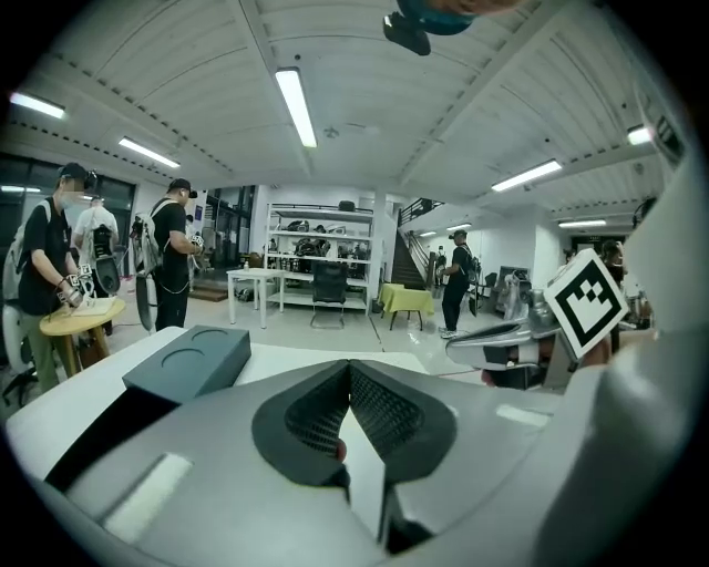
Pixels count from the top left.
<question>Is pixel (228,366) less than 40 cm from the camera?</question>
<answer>yes</answer>
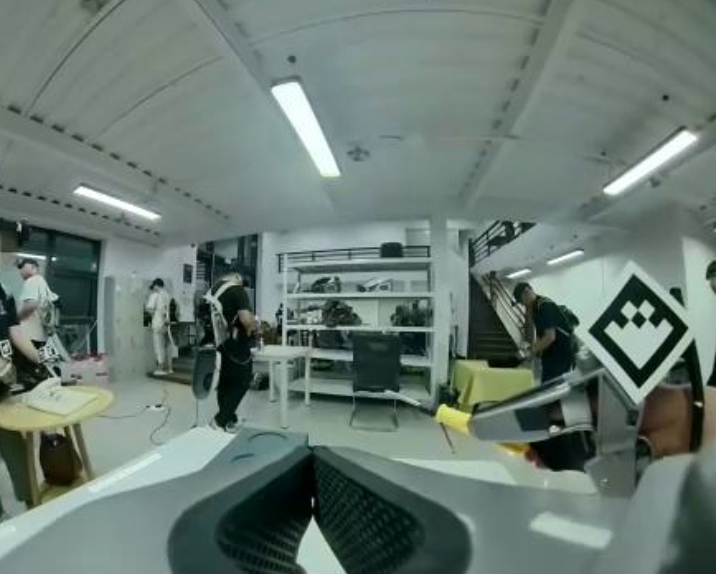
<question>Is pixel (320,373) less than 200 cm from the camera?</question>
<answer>no</answer>
